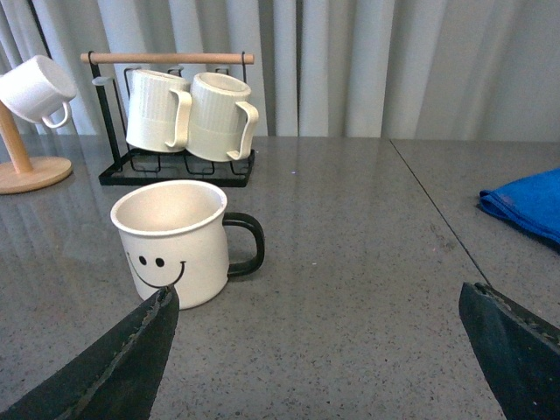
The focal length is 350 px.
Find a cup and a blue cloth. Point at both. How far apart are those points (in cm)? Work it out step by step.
Cup: pixel (176, 241), depth ≈ 26.5 cm
Blue cloth: pixel (525, 206), depth ≈ 42.2 cm
Difference in the image plane ≈ 38.0 cm
Depth difference = 42.2 − 26.5 = 15.7 cm
Straight-line distance = √(difference in the image plane² + depth difference²) = √(38.0² + 15.7²) = 41.1 cm
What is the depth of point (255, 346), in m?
0.27
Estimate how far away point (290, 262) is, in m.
0.36
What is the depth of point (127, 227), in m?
0.27
